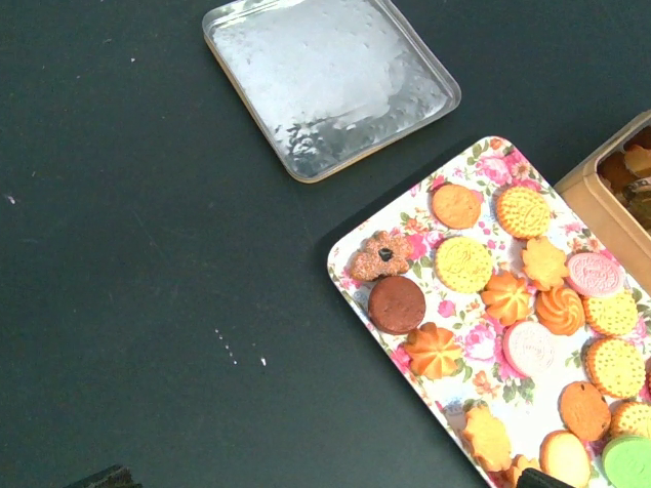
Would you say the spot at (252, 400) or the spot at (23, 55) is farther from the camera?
the spot at (23, 55)
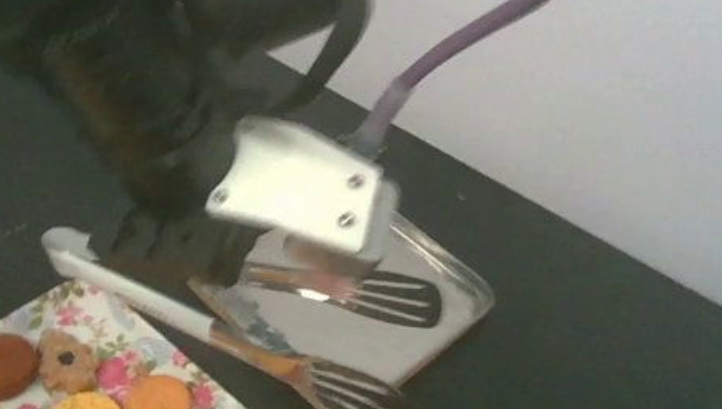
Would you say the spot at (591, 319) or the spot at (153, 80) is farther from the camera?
the spot at (591, 319)
